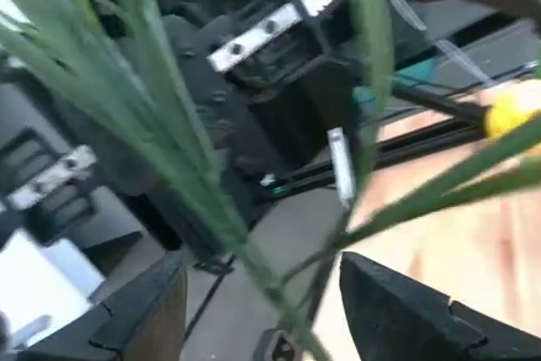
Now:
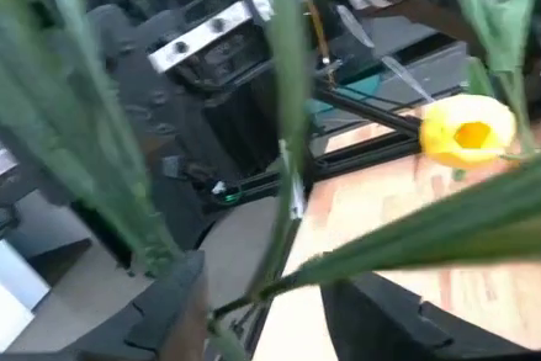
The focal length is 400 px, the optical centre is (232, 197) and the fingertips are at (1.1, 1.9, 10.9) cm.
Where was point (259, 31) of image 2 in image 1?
[308, 30]
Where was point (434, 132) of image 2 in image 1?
[501, 119]
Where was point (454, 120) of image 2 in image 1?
[522, 107]
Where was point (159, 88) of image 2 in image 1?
[217, 87]
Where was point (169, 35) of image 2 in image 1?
[224, 37]
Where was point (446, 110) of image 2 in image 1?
[511, 94]
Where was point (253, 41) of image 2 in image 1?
[303, 40]
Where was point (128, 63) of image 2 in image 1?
[190, 65]
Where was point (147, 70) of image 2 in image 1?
[207, 71]
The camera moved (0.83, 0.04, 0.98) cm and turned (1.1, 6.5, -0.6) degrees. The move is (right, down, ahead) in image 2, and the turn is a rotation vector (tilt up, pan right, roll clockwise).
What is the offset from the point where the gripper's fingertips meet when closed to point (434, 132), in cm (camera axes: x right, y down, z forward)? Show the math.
Same point in image 1: (501, 119)
Lens distortion: small
Without the rotation = (501, 119) rotated by (-1.1, -6.5, 0.6) degrees = (439, 134)
Shift in x = 439 - 434 = 5 px, too small to triangulate
Depth ~ 16.9 cm
Right of the camera = (x - centre x) * depth / focal length = (434 - 232) * 16.9 / 400 = 8.5 cm
Down from the camera = (y - centre y) * depth / focal length = (132 - 197) * 16.9 / 400 = -2.7 cm
Offset = (right, down, depth) - fingertips = (8.5, -2.7, 16.9) - (1.1, 1.9, 10.9) = (7.4, -4.6, 6.0) cm
Is that point where the fingertips would close? no
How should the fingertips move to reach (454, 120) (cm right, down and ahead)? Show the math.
Same point in image 1: (522, 107)
Lens distortion: small
Without the rotation = (522, 107) rotated by (-1.1, -6.5, 0.6) degrees = (458, 124)
Shift in x = 458 - 454 = 4 px, too small to triangulate
Depth ~ 15.9 cm
Right of the camera = (x - centre x) * depth / focal length = (454 - 232) * 15.9 / 400 = 8.8 cm
Down from the camera = (y - centre y) * depth / focal length = (120 - 197) * 15.9 / 400 = -3.1 cm
Offset = (right, down, depth) - fingertips = (8.8, -3.1, 15.9) - (1.1, 1.9, 10.9) = (7.7, -5.0, 5.0) cm
Is that point where the fingertips would close? no
